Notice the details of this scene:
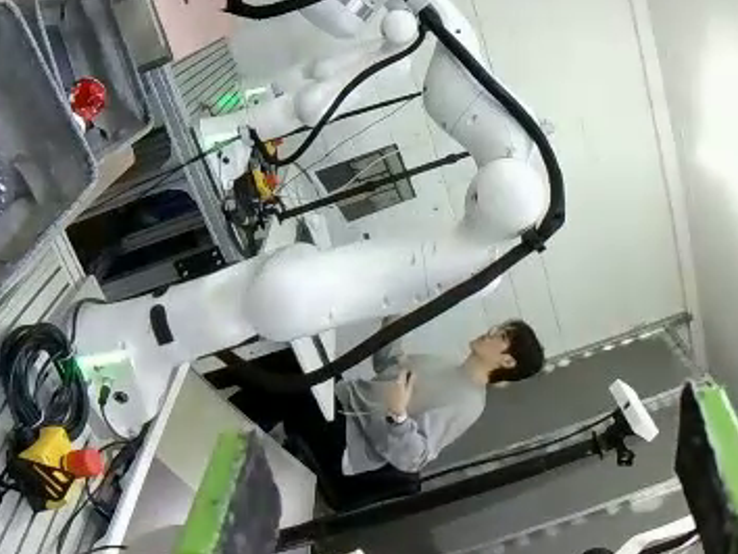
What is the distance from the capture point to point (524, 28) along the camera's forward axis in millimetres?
2489

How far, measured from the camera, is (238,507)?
122 millimetres

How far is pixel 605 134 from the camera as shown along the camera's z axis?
271.0 cm

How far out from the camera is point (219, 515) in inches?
4.58
